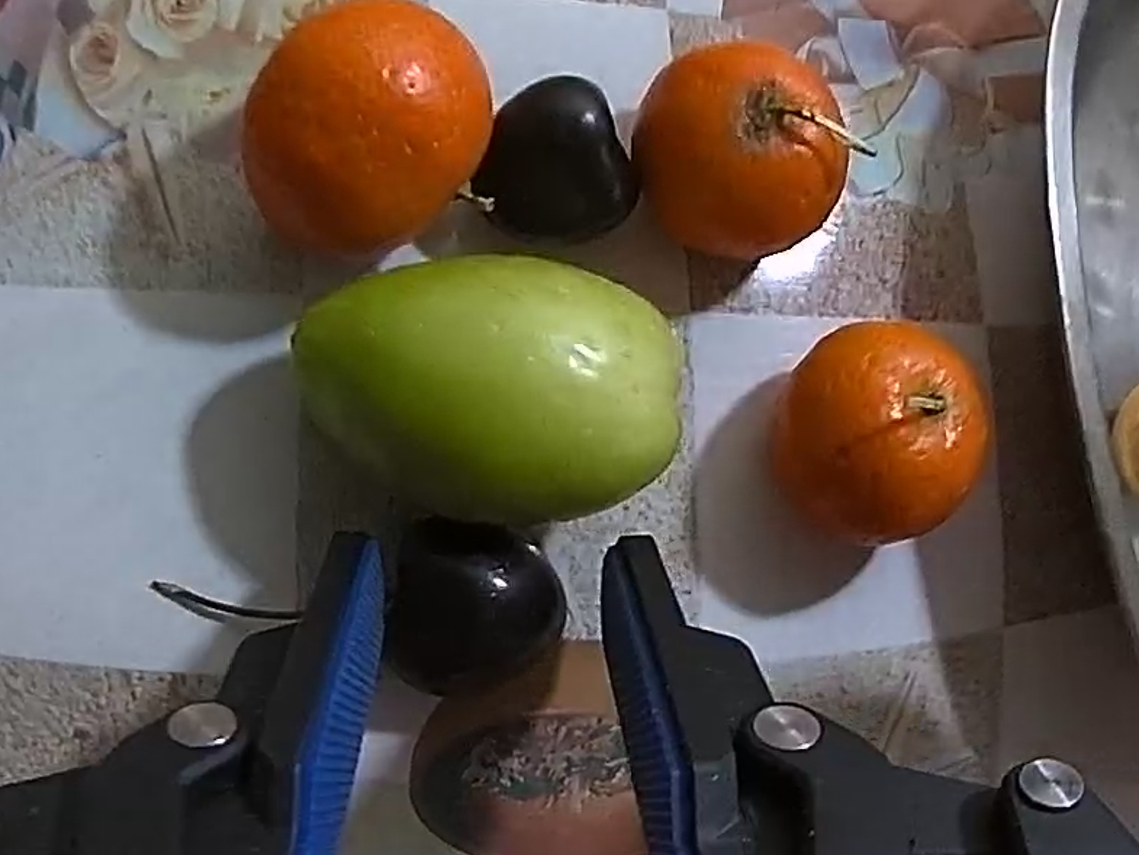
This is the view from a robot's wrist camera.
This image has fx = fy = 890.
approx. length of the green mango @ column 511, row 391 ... 5.3 centimetres
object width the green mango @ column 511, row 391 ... 3.6 centimetres
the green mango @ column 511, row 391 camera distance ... 11.3 centimetres
